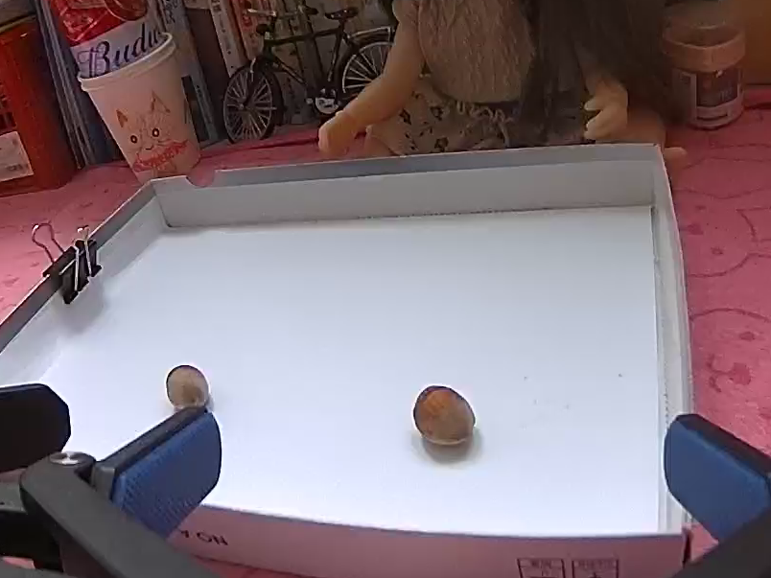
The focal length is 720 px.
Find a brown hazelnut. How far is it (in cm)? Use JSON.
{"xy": [444, 418], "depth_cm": 23.9}
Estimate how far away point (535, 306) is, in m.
0.304
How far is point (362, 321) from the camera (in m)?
0.315
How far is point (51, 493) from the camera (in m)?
0.074
